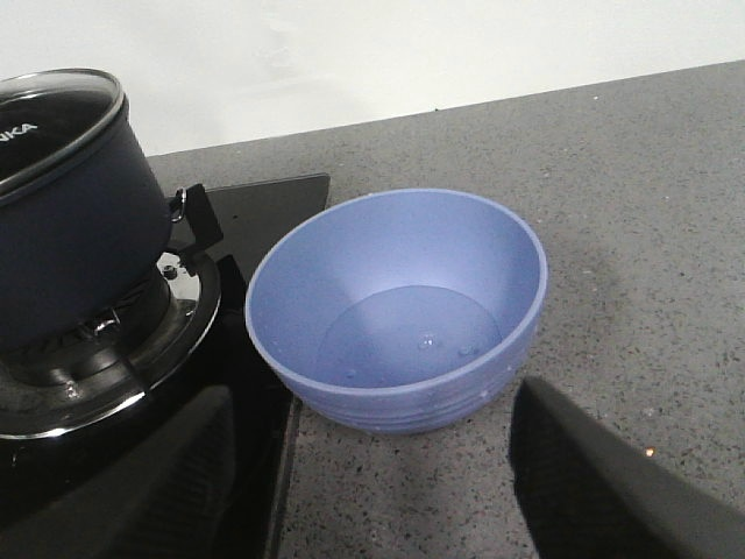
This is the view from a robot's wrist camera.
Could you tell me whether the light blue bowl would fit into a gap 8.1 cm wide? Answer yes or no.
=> no
